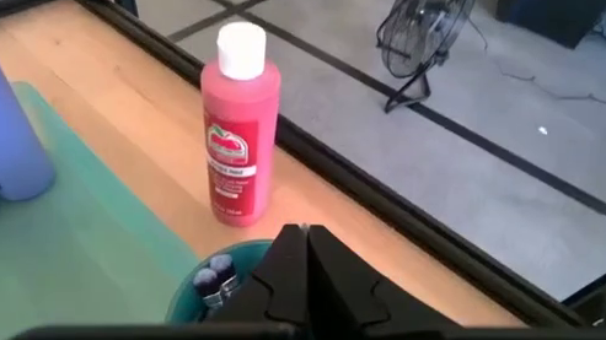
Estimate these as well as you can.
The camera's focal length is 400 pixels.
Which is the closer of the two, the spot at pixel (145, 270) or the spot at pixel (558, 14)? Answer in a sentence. The nearer to the camera, of the spot at pixel (145, 270) and the spot at pixel (558, 14), is the spot at pixel (145, 270).
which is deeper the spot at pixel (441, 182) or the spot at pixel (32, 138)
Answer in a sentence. Of the spot at pixel (441, 182) and the spot at pixel (32, 138), the one with the larger depth is the spot at pixel (441, 182).
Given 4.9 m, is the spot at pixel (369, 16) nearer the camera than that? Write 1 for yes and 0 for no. 1
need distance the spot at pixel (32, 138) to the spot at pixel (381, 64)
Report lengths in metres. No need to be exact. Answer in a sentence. The straight-line distance between the spot at pixel (32, 138) and the spot at pixel (381, 64) is 1.9 m.
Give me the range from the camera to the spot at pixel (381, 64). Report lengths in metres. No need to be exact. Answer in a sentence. The range from the camera to the spot at pixel (381, 64) is 2.0 m.
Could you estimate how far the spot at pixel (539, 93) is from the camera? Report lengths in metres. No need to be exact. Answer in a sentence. The camera sees the spot at pixel (539, 93) at a depth of 2.0 m.
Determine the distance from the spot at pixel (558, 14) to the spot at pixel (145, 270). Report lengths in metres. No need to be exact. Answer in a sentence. The spot at pixel (145, 270) lies at a distance from the spot at pixel (558, 14) of about 2.6 m.
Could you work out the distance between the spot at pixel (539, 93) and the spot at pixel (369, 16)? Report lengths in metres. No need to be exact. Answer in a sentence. The segment joining the spot at pixel (539, 93) and the spot at pixel (369, 16) has a length of 1.0 m.
